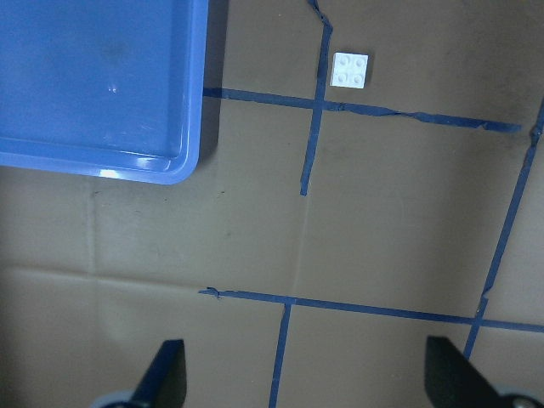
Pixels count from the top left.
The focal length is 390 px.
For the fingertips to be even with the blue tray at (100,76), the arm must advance 27.4 centimetres.
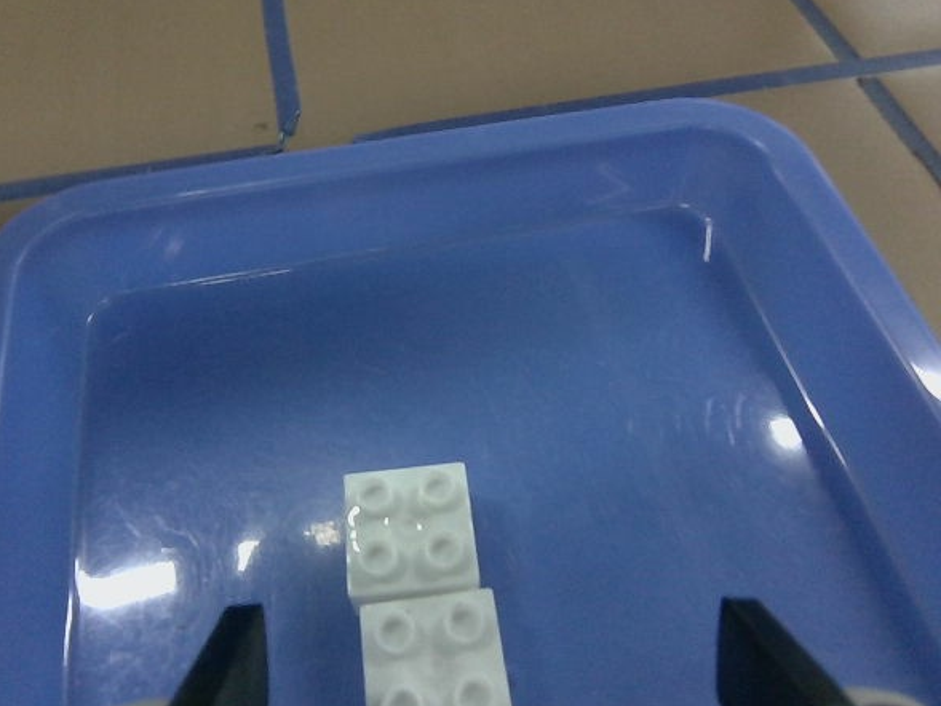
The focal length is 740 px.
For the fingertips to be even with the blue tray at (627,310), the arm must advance 9.2 centimetres.
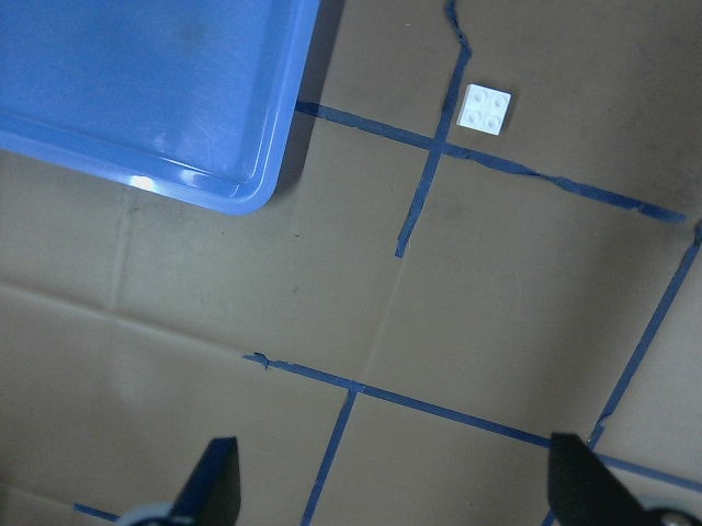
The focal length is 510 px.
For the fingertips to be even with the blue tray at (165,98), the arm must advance 28.4 centimetres.
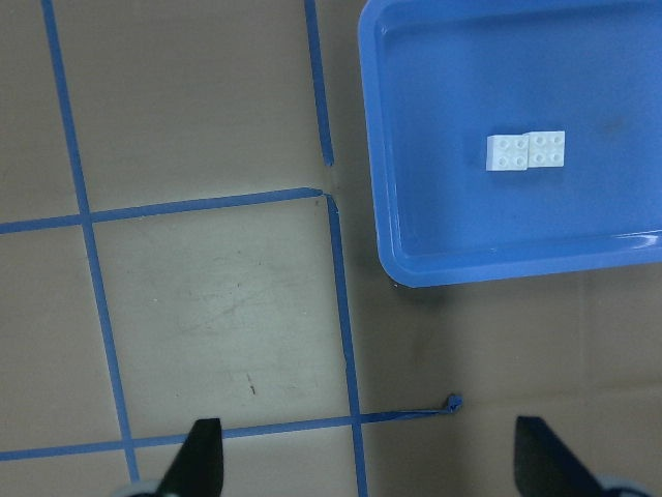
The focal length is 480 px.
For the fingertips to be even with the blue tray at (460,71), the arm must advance 30.9 centimetres.
